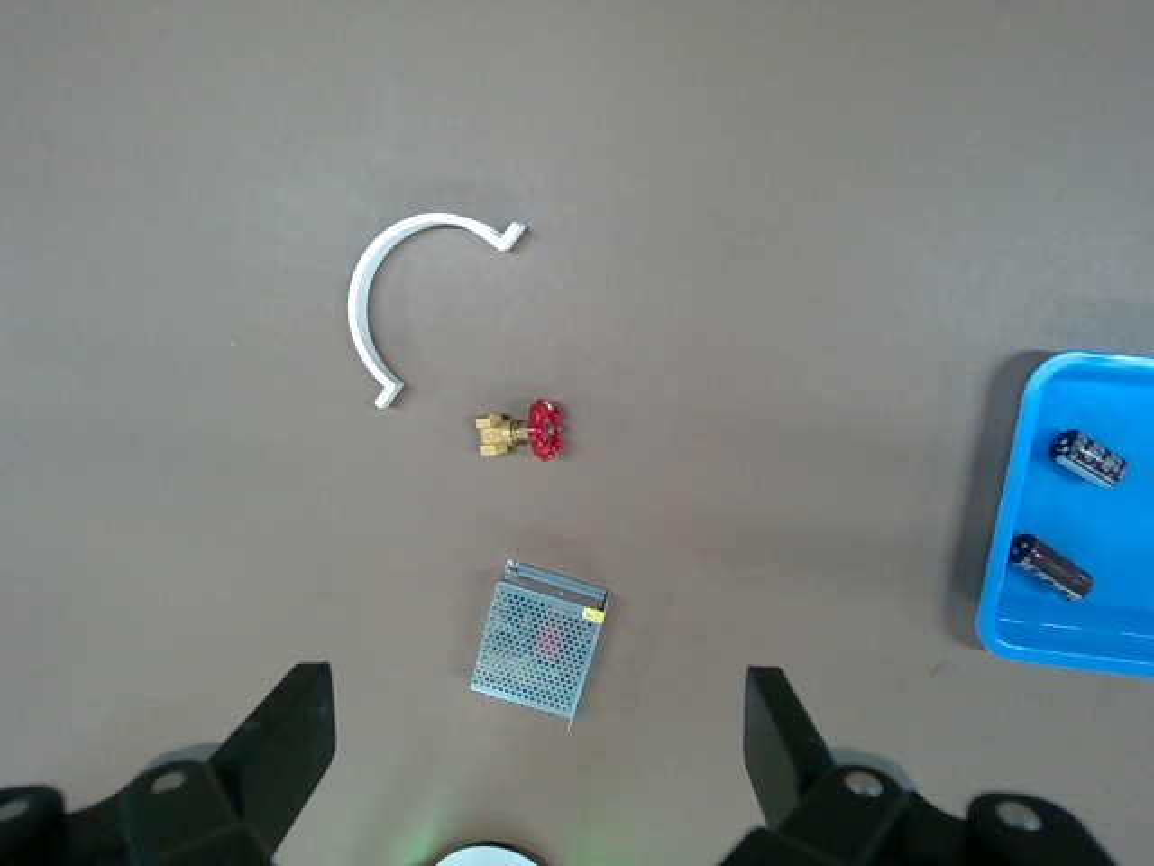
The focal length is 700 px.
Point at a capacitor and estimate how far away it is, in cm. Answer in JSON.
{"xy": [1035, 558], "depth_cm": 57.8}
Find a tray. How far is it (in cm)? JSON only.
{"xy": [1100, 396], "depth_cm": 57.2}
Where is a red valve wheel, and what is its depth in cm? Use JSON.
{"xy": [543, 424], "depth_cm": 57.8}
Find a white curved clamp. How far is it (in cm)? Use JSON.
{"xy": [366, 269], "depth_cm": 59.6}
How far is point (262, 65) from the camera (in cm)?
59.2
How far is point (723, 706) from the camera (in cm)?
65.4
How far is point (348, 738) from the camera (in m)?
0.699
